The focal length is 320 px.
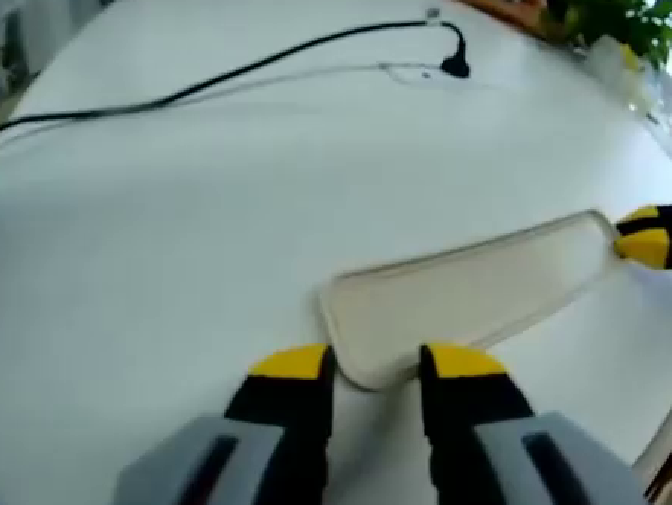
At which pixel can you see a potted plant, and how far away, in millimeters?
(614, 3), 352 millimeters

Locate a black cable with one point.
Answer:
(232, 72)

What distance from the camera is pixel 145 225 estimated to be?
0.500ft

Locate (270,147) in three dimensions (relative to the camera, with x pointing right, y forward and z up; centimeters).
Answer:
(-4.4, 19.8, 6.7)

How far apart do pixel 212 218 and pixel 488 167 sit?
0.640 ft

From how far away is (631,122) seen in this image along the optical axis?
397mm

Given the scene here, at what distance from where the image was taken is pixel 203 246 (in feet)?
0.497

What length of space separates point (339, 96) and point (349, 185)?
10.6cm

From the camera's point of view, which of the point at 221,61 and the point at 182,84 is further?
the point at 221,61

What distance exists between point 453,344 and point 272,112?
0.647 ft

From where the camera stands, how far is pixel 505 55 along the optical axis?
0.419 meters

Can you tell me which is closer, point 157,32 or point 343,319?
point 343,319

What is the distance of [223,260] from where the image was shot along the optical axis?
14.9 cm

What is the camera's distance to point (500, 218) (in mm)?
186

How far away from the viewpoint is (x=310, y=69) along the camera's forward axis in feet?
0.879

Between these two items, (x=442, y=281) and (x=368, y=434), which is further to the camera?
(x=442, y=281)

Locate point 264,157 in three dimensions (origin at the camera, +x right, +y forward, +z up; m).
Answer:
(-0.046, 0.191, 0.058)

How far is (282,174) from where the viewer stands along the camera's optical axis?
0.185 metres

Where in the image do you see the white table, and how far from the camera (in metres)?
[189,223], 0.157 metres

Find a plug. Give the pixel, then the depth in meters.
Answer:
(454,69), 0.297 meters

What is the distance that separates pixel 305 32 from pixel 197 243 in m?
0.320
